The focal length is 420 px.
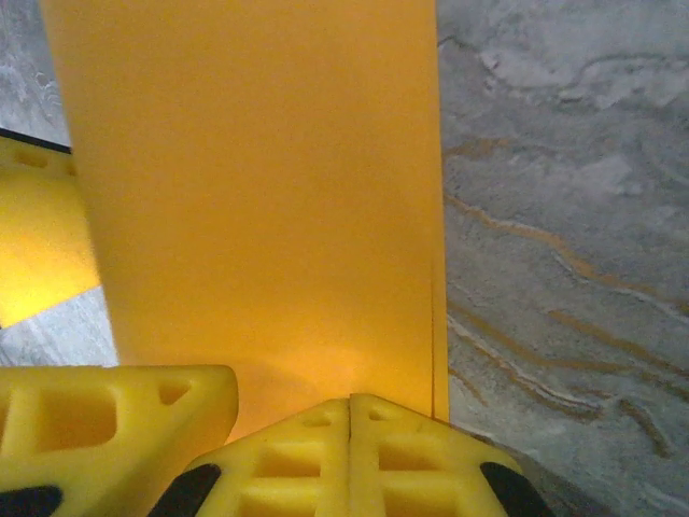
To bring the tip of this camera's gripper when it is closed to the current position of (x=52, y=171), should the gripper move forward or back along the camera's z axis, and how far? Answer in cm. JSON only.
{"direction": "forward", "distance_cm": 2.1}

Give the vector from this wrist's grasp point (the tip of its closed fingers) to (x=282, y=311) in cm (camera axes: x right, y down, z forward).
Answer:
(-1.5, -2.4, 0.1)

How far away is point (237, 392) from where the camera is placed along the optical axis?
0.083m

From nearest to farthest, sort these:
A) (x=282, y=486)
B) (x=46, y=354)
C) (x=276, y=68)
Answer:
(x=282, y=486)
(x=276, y=68)
(x=46, y=354)

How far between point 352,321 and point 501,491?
39 mm

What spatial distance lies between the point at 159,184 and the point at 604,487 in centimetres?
10.9

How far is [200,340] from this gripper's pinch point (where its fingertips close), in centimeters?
4.5

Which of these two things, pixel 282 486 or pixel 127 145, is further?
pixel 127 145

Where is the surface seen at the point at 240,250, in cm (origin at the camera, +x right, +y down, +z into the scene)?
(-2.4, -0.2, 9.7)

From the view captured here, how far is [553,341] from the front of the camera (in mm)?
62

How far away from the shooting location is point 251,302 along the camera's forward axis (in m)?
0.098

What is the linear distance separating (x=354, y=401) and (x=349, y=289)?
0.91 inches

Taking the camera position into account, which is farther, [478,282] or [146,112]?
[146,112]

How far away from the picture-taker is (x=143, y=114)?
10.3 cm

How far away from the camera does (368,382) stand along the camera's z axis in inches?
3.39

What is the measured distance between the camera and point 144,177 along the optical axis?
10.8cm

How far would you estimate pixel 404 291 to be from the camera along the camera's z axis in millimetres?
77

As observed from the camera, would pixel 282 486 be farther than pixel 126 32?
No

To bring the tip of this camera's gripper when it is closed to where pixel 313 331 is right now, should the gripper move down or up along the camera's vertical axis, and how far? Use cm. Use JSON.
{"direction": "up", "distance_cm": 2.0}

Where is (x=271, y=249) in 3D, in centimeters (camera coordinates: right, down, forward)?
(-1.6, -0.2, 9.2)

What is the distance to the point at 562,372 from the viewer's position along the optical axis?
6.2cm

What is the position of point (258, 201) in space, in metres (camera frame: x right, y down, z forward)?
(-0.019, -0.012, 0.091)

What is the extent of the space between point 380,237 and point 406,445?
36 millimetres

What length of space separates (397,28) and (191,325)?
8.6cm

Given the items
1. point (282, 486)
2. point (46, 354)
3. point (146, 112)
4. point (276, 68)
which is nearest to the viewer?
point (282, 486)

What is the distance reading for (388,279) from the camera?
7.8 centimetres

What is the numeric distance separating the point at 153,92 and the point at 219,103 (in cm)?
2.1
